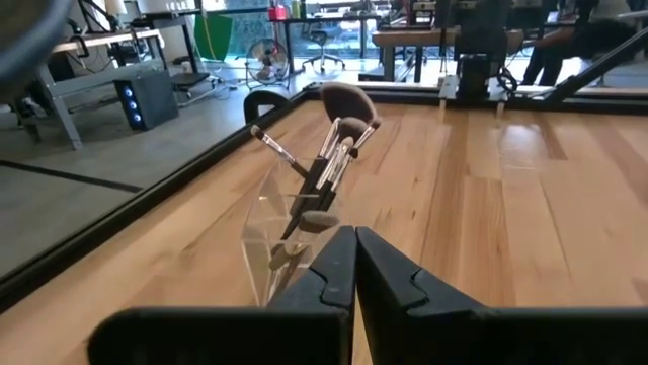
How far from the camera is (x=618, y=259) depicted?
29.1cm

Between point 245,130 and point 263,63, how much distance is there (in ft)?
13.88

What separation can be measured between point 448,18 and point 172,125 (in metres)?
3.36

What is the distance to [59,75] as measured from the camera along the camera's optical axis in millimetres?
2989

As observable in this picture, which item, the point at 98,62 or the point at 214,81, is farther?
the point at 214,81

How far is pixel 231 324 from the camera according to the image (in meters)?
0.04

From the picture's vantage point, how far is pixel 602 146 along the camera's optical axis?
479 mm

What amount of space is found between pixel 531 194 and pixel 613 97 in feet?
1.33

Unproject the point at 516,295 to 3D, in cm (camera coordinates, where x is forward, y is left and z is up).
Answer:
(26.5, -15.5, -8.9)

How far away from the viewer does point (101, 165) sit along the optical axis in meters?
2.60

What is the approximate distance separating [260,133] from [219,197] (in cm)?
15.6

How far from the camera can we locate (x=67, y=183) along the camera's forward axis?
2.36 metres

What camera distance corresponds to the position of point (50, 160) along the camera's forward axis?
2.74m

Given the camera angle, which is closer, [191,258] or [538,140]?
[191,258]

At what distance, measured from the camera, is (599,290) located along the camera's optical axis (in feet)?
0.86

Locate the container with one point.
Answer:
(265, 228)

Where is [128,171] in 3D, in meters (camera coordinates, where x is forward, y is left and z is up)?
(2.475, 1.505, 0.107)

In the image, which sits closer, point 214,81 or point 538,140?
point 538,140
